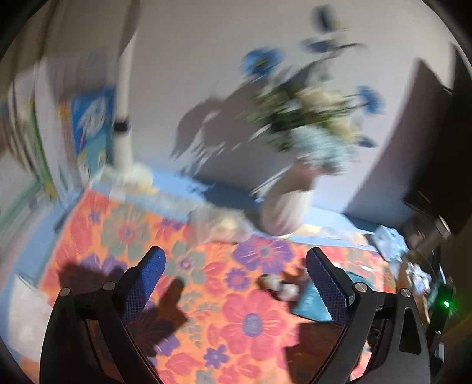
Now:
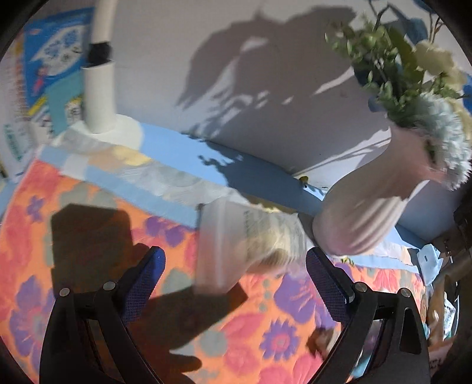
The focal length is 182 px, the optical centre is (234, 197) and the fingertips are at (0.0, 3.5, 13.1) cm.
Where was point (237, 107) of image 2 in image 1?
[207, 154]
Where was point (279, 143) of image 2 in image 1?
[236, 173]
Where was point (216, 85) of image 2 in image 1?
[194, 143]
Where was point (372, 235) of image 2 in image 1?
[287, 217]
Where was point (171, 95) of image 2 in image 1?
[167, 150]
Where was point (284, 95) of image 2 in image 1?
[233, 144]
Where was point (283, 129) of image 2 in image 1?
[237, 164]
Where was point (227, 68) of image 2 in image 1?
[198, 132]
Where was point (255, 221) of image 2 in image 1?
[218, 215]
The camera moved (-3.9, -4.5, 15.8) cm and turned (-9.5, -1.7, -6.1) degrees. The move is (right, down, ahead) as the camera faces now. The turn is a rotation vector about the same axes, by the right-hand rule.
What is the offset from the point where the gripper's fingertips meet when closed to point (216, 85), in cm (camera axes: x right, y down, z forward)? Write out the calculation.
Match in image 1: (194, 143)
Lens distortion: too large to triangulate
Estimated depth ~ 20.6 cm
Right of the camera ~ -2.3 cm
Down from the camera ~ -14.7 cm
From the fingertips = (right, down, depth) - fingertips = (-2.3, -14.7, 20.6) - (0.0, 3.5, 13.1) = (-2.3, -18.2, 7.5) cm
Is that point where the fingertips would close? no
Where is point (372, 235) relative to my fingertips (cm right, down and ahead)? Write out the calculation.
Match in image 1: (287, 217)
Lens distortion: too large to triangulate
Estimated depth ~ 14.2 cm
Right of the camera ~ 14.0 cm
Down from the camera ~ 3.8 cm
From the fingertips = (right, down, depth) - fingertips = (14.0, 3.8, 14.2) - (0.0, 3.5, 13.1) = (14.0, 0.3, 1.1) cm
Is that point where the fingertips would close? no
